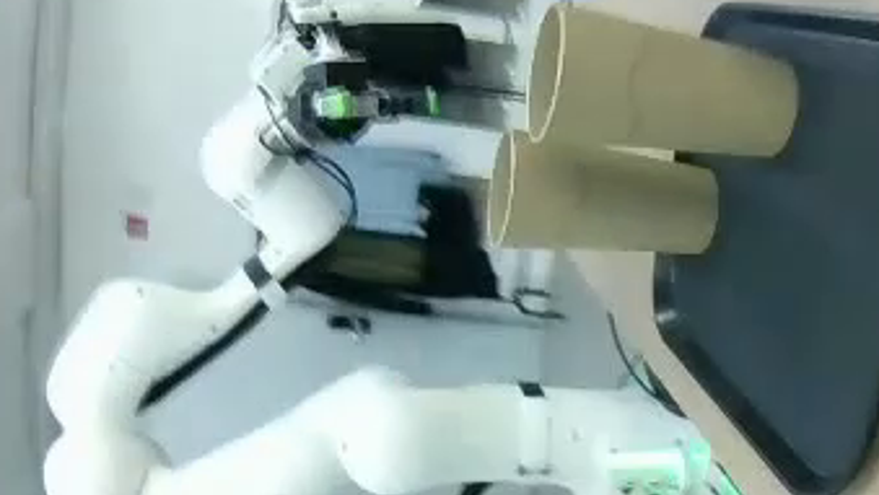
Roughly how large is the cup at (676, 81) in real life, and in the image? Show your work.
Actual size ≈ 16.7 cm
Edge pixels: (534, 72), (797, 90)
Size in pixels = sqrt((797 - 534)^2 + (90 - 72)^2) = 264 px
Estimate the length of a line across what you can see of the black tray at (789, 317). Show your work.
Actual size ≈ 26.1 cm
Edge pixels: (754, 446), (843, 14)
Size in pixels = sqrt((843 - 754)^2 + (446 - 14)^2) = 441 px
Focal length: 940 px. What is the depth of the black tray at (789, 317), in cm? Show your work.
Depth = focal length * actual size / size in pixels = 940 * 26.1 / 441 = 55.6 cm
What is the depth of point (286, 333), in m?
4.227
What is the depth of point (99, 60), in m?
3.807
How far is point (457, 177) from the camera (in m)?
4.166
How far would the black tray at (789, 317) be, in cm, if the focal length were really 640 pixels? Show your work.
Depth = focal length * actual size / size in pixels = 640 * 26.1 / 441 = 37.9 cm
